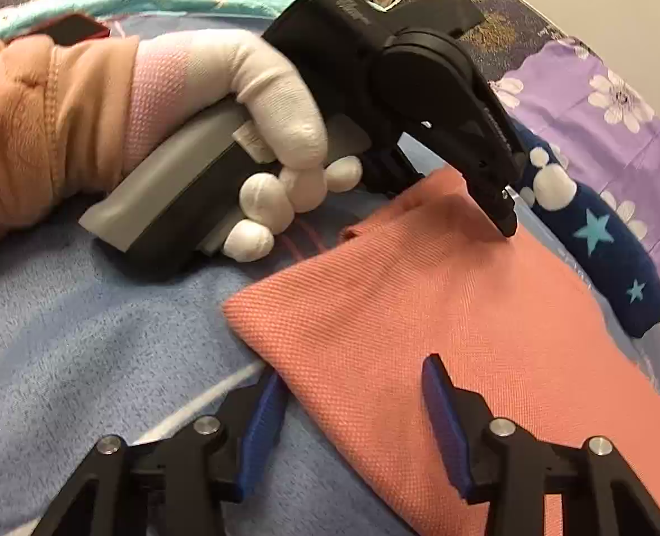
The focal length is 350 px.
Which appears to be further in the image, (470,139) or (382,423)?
(470,139)

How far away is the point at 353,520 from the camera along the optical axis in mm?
89

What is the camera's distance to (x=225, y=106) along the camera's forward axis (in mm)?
111

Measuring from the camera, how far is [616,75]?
71.7 centimetres

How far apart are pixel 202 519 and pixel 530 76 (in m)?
1.216

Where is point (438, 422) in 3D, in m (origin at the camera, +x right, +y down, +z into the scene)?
(0.033, 0.047, 0.094)

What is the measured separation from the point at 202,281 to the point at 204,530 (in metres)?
0.091

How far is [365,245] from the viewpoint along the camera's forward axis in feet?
0.472

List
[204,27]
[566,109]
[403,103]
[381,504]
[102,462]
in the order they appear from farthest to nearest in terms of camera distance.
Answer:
[566,109] → [204,27] → [403,103] → [381,504] → [102,462]

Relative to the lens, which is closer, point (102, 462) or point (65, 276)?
point (102, 462)

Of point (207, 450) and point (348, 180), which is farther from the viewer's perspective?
point (348, 180)

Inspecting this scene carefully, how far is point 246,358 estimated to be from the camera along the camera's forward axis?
0.367 ft

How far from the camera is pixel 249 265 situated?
13.6 cm

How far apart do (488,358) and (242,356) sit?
111mm

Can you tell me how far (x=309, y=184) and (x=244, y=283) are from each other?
45 mm

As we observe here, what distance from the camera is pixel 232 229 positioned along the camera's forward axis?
0.123 meters

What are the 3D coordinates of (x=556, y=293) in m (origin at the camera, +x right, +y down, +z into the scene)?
(0.168, 0.019, 0.217)

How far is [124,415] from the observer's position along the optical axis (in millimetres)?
83

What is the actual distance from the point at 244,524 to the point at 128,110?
13.6 centimetres

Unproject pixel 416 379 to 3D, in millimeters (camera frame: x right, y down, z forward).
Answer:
(32, 42, 123)

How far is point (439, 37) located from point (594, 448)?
0.146m

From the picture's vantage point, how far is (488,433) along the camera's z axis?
0.071 meters

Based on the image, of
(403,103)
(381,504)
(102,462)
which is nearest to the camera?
(102,462)
